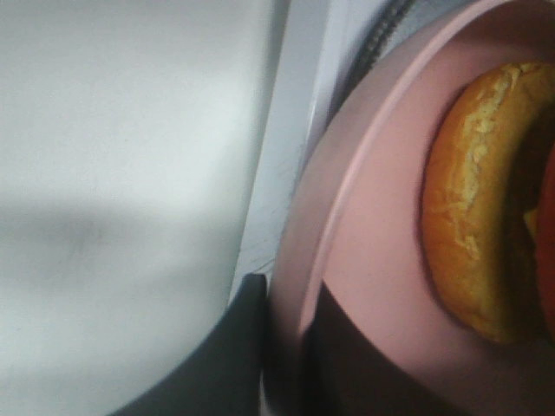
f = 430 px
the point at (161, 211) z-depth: 16.3 cm
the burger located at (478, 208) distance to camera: 13.7 cm
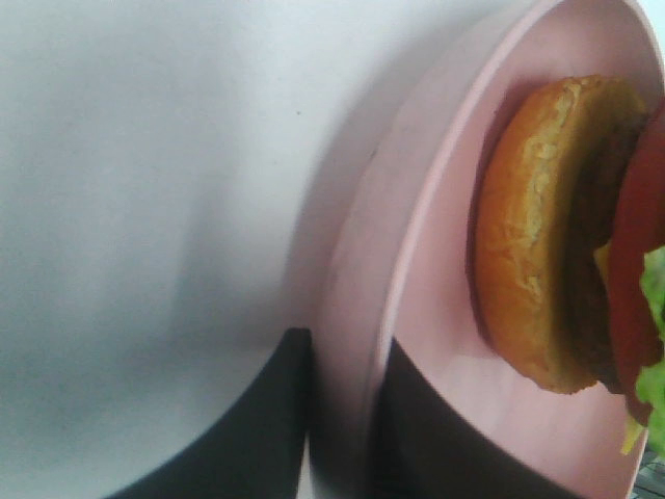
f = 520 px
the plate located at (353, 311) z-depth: 9.0 cm
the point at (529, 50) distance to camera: 13.9 cm
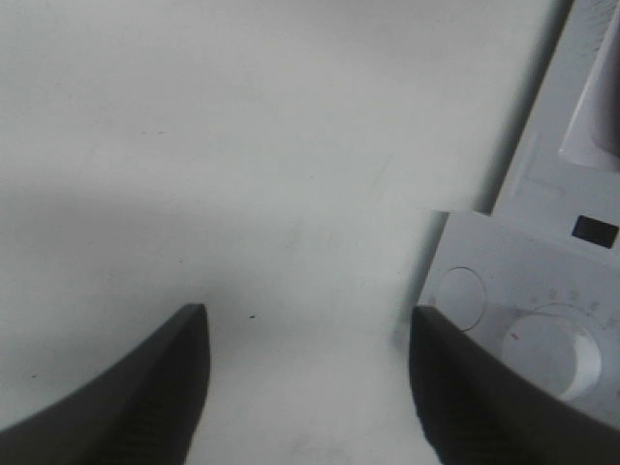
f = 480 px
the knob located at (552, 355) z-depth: 21.5 cm
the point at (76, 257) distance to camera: 20.6 cm
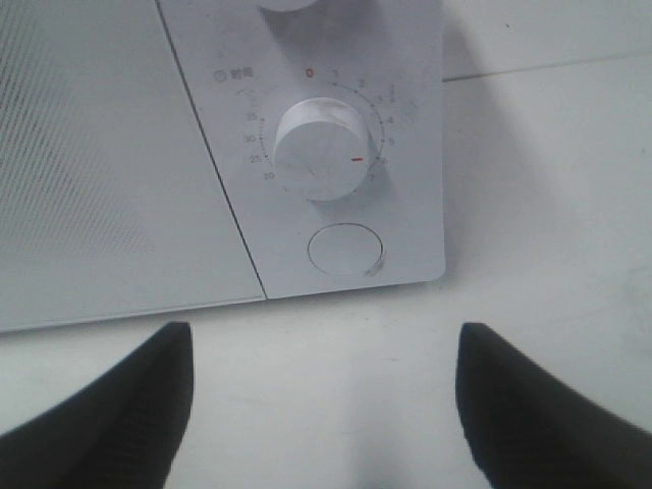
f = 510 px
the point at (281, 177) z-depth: 19.4 cm
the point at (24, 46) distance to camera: 18.1 cm
